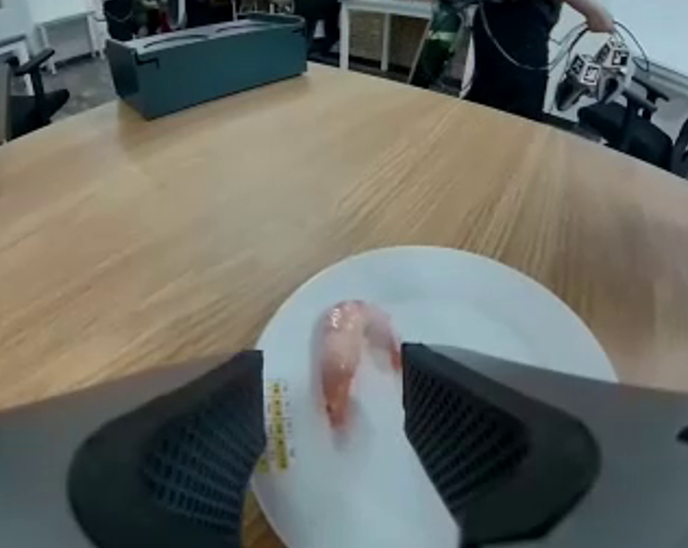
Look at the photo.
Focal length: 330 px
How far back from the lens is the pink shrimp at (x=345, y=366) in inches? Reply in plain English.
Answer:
Looking through the camera, the pink shrimp at (x=345, y=366) is about 5.4in away.
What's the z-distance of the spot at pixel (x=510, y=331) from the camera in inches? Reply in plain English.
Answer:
Measured from the camera, the spot at pixel (x=510, y=331) is 5.9in away.
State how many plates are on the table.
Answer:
There is one plate on the table.
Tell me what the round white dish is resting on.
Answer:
The round white dish is resting on a wooden table.
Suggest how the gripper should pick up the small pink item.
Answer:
Gently, with a light squeeze
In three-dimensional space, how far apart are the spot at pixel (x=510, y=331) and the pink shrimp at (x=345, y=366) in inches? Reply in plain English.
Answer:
The pink shrimp at (x=345, y=366) lies at a distance from the spot at pixel (x=510, y=331) of about 3.1in.
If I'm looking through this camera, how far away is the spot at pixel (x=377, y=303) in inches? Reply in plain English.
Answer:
The distance between the lens and the spot at pixel (x=377, y=303) is 6.3in.
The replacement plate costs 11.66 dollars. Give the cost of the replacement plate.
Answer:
11.66 dollars
